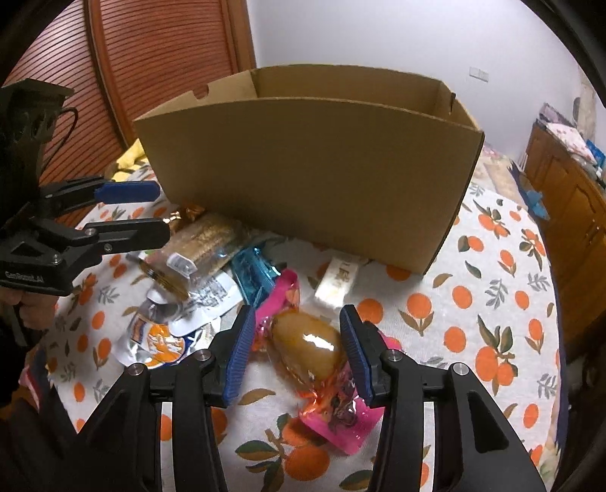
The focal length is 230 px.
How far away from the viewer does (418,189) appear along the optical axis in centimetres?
11.5

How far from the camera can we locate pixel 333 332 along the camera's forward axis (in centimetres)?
12.3

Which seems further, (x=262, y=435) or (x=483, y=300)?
(x=483, y=300)

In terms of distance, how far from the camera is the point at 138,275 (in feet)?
0.642

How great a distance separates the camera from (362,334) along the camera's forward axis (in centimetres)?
9.2

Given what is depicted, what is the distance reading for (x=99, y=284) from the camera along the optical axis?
0.191 metres

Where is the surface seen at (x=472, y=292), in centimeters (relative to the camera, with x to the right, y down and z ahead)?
(14.5, 3.5, 15.0)

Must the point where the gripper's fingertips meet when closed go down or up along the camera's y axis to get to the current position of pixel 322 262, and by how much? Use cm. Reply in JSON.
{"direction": "up", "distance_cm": 2.7}

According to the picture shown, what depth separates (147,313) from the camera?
0.149 metres

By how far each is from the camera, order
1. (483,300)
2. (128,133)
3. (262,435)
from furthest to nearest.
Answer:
1. (128,133)
2. (483,300)
3. (262,435)

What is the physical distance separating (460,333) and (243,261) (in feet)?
0.573

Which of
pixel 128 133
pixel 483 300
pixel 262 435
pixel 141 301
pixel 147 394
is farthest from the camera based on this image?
pixel 128 133

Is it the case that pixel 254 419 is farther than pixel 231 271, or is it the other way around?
pixel 231 271

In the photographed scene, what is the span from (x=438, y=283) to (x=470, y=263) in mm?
46

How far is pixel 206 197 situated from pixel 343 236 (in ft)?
0.465

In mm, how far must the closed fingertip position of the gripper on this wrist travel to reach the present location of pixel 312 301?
38

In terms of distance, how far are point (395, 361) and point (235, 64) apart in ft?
4.453

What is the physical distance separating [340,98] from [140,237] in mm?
317

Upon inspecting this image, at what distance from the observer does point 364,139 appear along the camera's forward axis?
109mm

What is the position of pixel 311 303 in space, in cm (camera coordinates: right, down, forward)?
(1.1, 3.8, 16.5)

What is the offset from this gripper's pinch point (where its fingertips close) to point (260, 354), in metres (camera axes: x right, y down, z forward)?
(-0.025, 0.032, 0.013)

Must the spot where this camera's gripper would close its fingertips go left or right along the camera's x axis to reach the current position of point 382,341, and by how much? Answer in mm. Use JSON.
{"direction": "right", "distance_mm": 35}

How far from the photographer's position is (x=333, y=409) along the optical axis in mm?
104

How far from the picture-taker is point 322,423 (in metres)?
0.102

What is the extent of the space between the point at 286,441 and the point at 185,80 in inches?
45.35

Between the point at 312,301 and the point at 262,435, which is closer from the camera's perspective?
the point at 262,435

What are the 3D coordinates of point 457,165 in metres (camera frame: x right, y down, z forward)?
(0.082, -0.044, 0.092)
